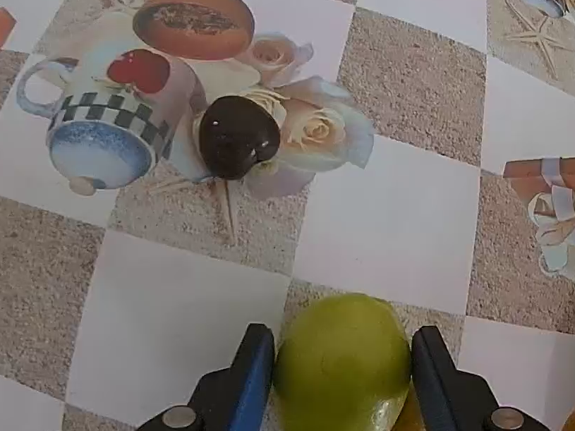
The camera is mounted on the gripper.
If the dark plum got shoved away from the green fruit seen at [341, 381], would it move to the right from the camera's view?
No.
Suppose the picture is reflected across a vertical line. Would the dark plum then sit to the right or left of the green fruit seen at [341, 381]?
Right.
